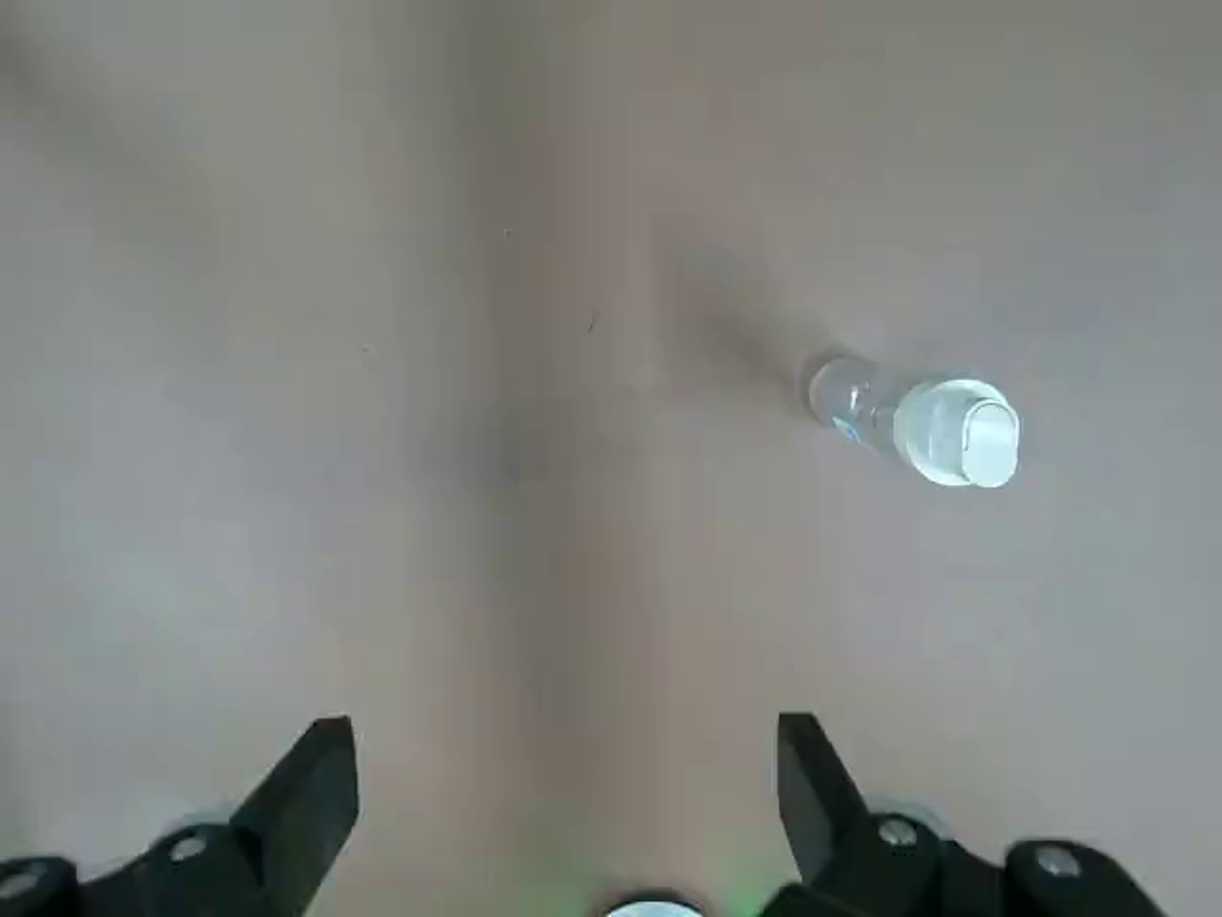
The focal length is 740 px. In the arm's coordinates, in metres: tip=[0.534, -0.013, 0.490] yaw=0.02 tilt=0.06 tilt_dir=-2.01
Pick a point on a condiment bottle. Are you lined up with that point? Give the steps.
Condiment bottle: at (917, 425)
Going straight down, the gripper lands at: (620, 430)
Gap right in the image ≈ 0.171 m
Gap up in the image ≈ 0.030 m
Image right, in the arm's axes = (cos(yaw), sin(yaw)) = (cos(0.02), sin(0.02)) = (1.000, 0.020)
Image up, in the arm's axes = (-sin(yaw), cos(yaw)) = (-0.020, 1.000)
Move = gap right × image right + gap up × image up = 0.171 × (1.000, 0.020) + 0.030 × (-0.020, 1.000) = (0.170, 0.033) m
Target = tip + move = (0.534, -0.013) + (0.170, 0.033) = (0.704, 0.020) m
Length of the move = √(0.170² + 0.033²) = 0.173 m
Lined up (within 0.02 m)? 0.173 ≥ 0.02, so no
